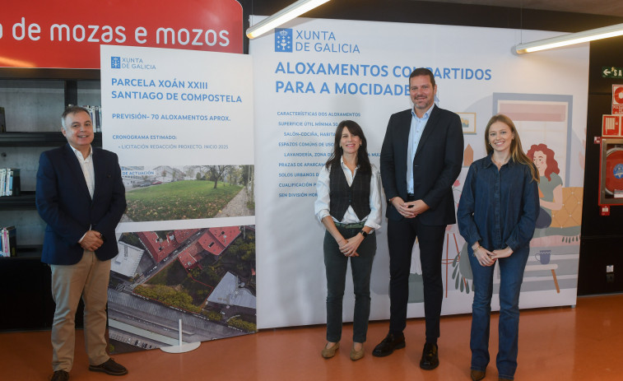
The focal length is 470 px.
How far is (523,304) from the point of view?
183 inches

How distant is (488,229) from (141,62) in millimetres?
2794

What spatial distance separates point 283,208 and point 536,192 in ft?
6.65

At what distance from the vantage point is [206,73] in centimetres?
372

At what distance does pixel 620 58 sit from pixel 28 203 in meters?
6.28

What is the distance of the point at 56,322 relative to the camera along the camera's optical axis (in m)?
3.11

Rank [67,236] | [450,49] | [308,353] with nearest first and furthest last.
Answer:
[67,236], [308,353], [450,49]

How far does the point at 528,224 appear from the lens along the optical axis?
2.94 meters

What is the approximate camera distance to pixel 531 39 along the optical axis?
455 centimetres

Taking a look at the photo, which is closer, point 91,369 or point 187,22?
point 91,369

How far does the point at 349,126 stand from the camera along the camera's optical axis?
3402mm

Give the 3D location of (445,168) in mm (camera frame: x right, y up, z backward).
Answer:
(963, 160, -3355)

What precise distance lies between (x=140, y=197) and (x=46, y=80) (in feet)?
4.92

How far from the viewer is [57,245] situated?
302 cm

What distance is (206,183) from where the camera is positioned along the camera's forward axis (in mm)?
3752

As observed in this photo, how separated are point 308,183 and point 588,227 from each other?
11.2ft

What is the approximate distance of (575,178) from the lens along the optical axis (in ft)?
15.5

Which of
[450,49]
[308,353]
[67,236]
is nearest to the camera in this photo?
[67,236]

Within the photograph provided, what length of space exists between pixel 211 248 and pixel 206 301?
440 millimetres

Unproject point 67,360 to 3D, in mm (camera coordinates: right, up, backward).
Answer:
(-1651, -1149, -3168)

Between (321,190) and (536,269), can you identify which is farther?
(536,269)

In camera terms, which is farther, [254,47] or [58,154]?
[254,47]

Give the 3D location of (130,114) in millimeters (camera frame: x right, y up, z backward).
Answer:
(-1378, 576, -3557)
